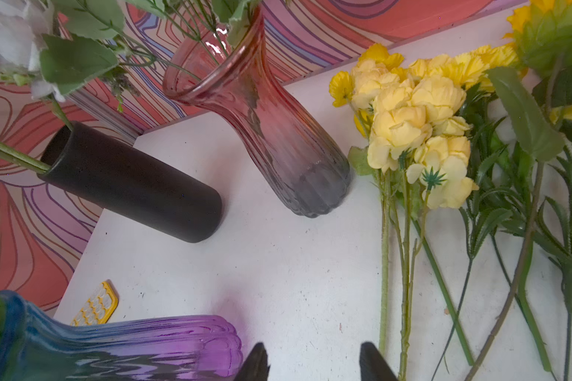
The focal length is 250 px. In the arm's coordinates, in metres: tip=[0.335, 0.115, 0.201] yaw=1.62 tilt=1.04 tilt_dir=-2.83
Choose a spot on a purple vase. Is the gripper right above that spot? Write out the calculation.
Purple vase: at (141, 357)
Where the gripper would land: (392, 362)
Offset right in the image ≈ -0.205 m
Offset up in the image ≈ 0.002 m
Image right, in the arm's axes = (cos(yaw), sin(yaw)) = (cos(1.62), sin(1.62)) = (-0.049, 0.999)
Image up, in the arm's axes = (-sin(yaw), cos(yaw)) = (-0.999, -0.049)
Move = offset right * image right + offset up * image up = -0.205 * (-0.049, 0.999) + 0.002 * (-0.999, -0.049) = (0.008, -0.205) m
Target = tip + move = (0.335, 0.115) + (0.008, -0.205) = (0.343, -0.090) m
Distance to move = sqrt(0.008^2 + (-0.205)^2) = 0.205 m
Lined up (within 0.02 m)? 0.205 >= 0.02, so no
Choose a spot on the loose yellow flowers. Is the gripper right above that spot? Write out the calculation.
Loose yellow flowers: at (419, 120)
Where the gripper would land: (392, 362)
Offset right in the image ≈ 0.069 m
Offset up in the image ≈ 0.186 m
Image right, in the arm's axes = (cos(yaw), sin(yaw)) = (cos(1.62), sin(1.62)) = (-0.049, 0.999)
Image up, in the arm's axes = (-sin(yaw), cos(yaw)) = (-0.999, -0.049)
Move = offset right * image right + offset up * image up = 0.069 * (-0.049, 0.999) + 0.186 * (-0.999, -0.049) = (-0.189, 0.060) m
Target = tip + move = (0.335, 0.115) + (-0.189, 0.060) = (0.146, 0.175) m
Distance to move = sqrt((-0.189)^2 + 0.060^2) = 0.198 m
Lined up (within 0.02 m)? 0.198 >= 0.02, so no
